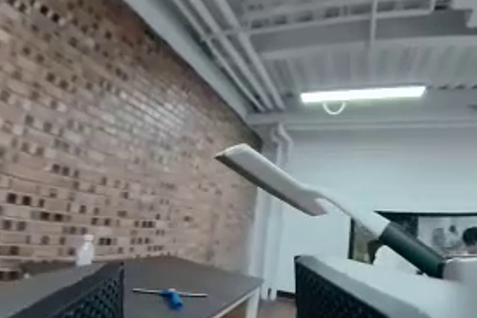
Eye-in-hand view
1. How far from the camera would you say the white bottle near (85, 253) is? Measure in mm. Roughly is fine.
962 mm
